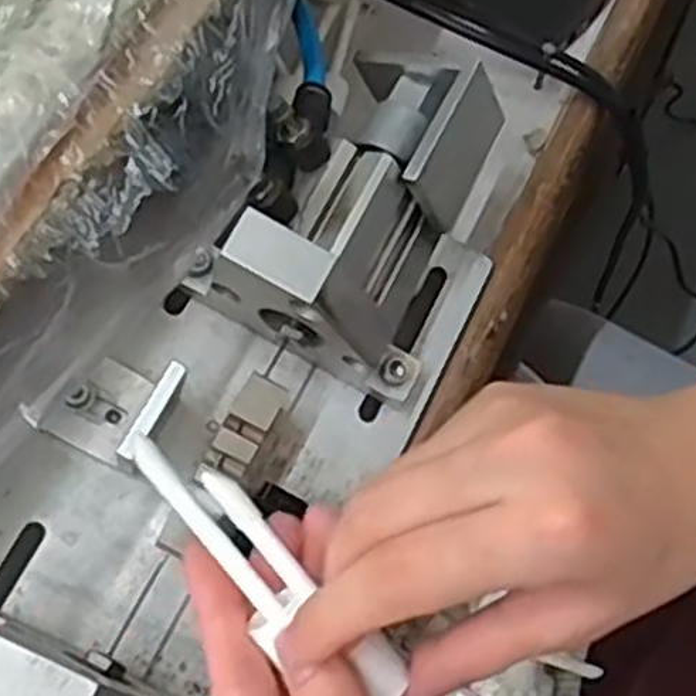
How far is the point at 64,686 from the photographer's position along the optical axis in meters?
0.283

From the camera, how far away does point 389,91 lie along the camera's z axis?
1.299 feet

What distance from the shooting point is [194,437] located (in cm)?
37.3

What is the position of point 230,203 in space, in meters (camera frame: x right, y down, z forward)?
(-0.040, -0.050, 0.327)

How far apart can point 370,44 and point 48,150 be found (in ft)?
0.838

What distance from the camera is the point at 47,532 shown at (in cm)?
35.7

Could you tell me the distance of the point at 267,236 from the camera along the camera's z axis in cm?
32.7

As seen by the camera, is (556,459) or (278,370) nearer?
(556,459)

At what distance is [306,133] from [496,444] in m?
0.158

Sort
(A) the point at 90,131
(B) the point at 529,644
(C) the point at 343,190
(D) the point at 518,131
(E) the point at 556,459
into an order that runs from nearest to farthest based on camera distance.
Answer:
(E) the point at 556,459, (B) the point at 529,644, (A) the point at 90,131, (C) the point at 343,190, (D) the point at 518,131

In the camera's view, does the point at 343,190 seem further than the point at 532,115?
No

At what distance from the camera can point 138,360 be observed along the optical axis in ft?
1.235

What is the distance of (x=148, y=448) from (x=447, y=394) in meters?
0.175

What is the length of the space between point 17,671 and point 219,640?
63 millimetres

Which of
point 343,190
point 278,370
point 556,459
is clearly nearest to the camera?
point 556,459

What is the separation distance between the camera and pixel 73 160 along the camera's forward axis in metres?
0.289

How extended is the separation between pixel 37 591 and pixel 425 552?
0.186 metres

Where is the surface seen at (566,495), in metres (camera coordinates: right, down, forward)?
(0.052, 0.035, 0.221)

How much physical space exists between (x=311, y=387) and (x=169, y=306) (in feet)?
0.216

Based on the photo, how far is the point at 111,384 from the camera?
14.53 inches

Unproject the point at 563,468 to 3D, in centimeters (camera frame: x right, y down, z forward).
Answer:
(5.2, 2.9, 22.4)

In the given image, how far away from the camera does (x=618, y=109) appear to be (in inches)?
18.29
